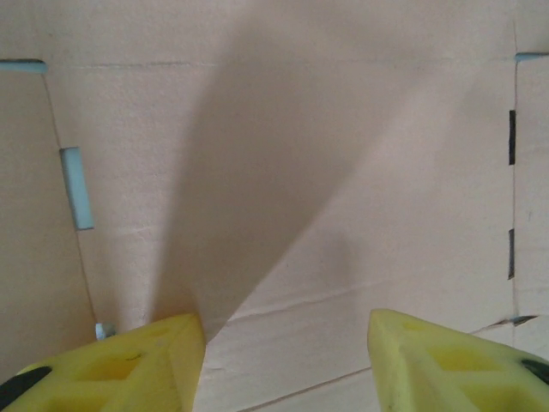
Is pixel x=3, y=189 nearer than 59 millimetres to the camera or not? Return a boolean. false
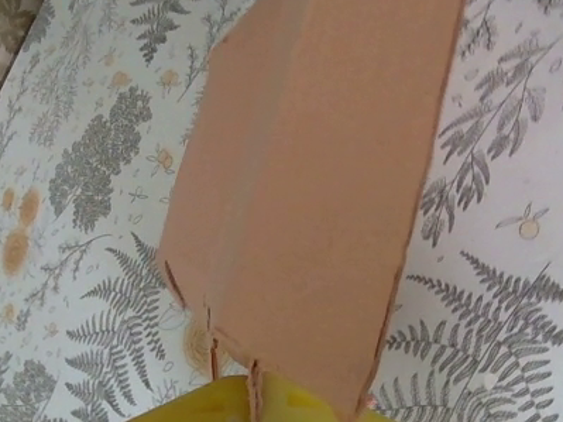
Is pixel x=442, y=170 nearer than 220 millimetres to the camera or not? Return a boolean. false
